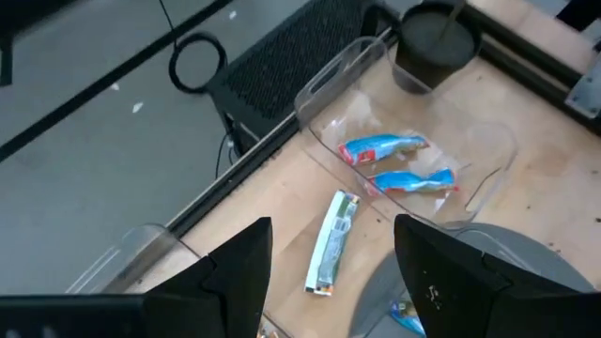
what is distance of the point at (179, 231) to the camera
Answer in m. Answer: roughly 0.417 metres
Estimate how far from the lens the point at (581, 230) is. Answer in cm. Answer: roughly 44.7 centimetres
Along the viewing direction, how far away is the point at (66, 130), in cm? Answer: roughly 138.8 centimetres
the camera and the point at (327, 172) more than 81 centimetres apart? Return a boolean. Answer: false
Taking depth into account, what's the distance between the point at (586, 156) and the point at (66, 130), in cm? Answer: roughly 180.3 centimetres
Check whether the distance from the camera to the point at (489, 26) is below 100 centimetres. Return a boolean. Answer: true
